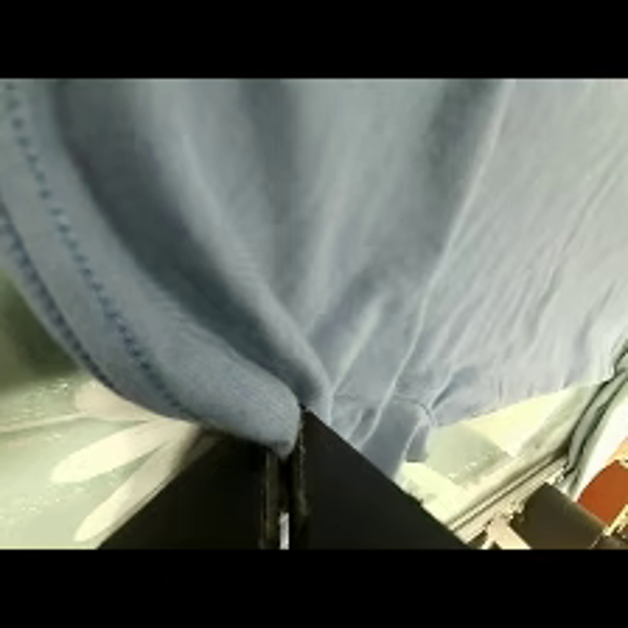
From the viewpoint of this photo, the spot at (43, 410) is 14 centimeters away.
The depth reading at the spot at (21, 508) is 16 centimeters.
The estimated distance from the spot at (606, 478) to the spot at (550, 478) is 25 centimeters.
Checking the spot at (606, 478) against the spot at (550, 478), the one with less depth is the spot at (550, 478).
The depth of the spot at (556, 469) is 74 centimeters.
